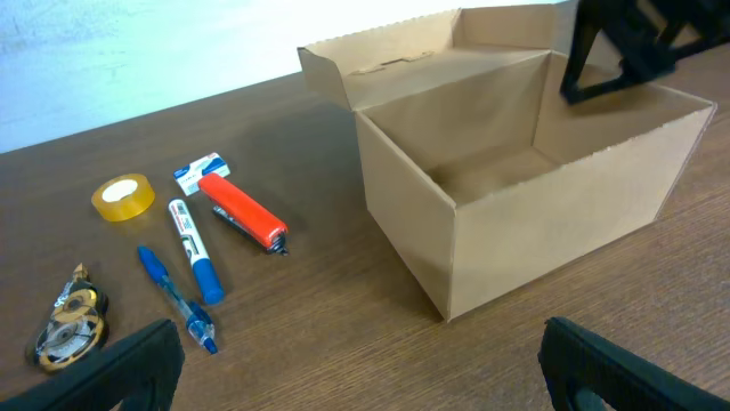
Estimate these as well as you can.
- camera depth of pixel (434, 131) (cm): 31.9
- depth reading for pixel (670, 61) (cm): 20.5
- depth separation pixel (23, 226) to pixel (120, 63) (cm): 12.1
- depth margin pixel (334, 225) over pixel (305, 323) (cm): 6.9
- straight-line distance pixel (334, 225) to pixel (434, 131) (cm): 12.0
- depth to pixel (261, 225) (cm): 30.0
